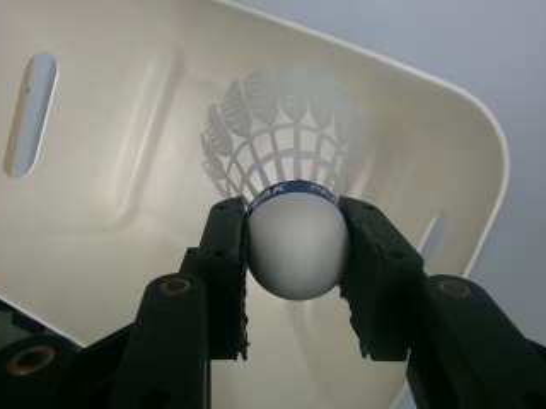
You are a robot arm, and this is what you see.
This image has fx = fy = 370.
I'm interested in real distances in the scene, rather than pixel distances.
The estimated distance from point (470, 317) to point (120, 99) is 310mm.
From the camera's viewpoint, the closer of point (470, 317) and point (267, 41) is point (470, 317).
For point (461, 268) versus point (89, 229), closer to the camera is point (461, 268).
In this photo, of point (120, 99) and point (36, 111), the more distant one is point (36, 111).
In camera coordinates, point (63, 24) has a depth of 222mm.
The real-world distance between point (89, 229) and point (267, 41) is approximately 219mm.
